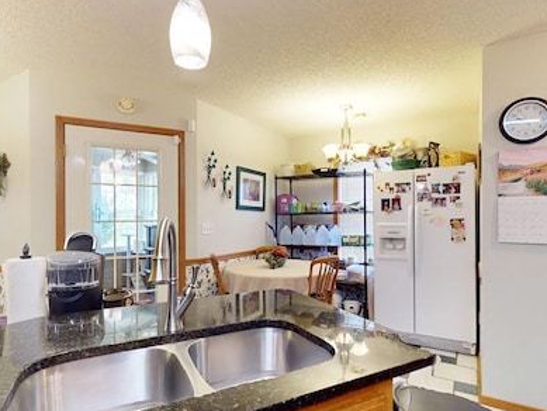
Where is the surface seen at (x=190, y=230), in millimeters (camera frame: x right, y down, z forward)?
(-742, 227, 3274)

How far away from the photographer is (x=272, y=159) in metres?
4.54

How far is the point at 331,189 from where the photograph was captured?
452 cm

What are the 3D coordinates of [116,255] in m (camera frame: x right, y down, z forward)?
(-1.25, 0.40, 2.90)

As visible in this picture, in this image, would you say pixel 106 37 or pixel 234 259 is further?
pixel 234 259

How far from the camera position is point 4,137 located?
283 cm

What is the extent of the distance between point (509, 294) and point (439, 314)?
1039 millimetres

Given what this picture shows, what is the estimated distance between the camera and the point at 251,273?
308cm

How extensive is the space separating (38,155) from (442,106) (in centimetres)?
349

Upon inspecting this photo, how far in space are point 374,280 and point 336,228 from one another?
910 mm

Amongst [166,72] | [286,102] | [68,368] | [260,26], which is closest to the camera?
[68,368]

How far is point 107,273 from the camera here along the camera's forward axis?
2869 millimetres

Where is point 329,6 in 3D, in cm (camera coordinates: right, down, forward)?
(29, -101, 188)

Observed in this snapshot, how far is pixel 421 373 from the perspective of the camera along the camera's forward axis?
2675mm

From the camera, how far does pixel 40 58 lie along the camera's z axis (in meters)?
2.48

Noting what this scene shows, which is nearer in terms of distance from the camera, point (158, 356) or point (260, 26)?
point (158, 356)

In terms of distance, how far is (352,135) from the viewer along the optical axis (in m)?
4.47

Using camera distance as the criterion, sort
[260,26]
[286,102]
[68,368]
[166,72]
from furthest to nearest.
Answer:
[286,102]
[166,72]
[260,26]
[68,368]

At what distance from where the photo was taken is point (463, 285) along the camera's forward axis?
306 centimetres

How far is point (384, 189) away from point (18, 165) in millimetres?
3027

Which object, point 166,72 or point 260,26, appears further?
point 166,72

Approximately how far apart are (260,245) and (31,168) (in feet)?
7.92

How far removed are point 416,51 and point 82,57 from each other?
2.21 m
